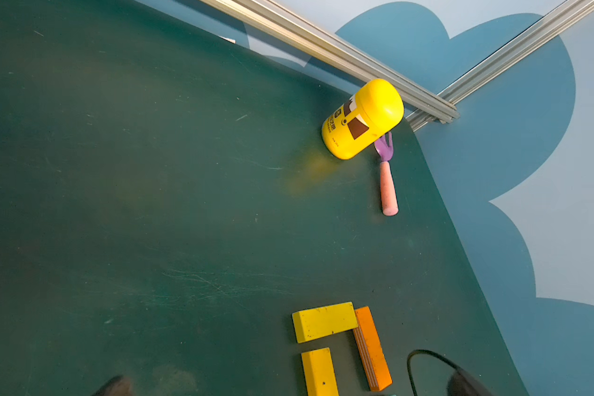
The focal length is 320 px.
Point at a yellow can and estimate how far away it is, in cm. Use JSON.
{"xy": [372, 113], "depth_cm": 43.2}
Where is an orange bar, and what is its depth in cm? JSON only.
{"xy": [366, 332], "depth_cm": 37.2}
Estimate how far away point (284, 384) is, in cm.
29.6
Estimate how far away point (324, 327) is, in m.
0.336
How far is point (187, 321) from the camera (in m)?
0.262
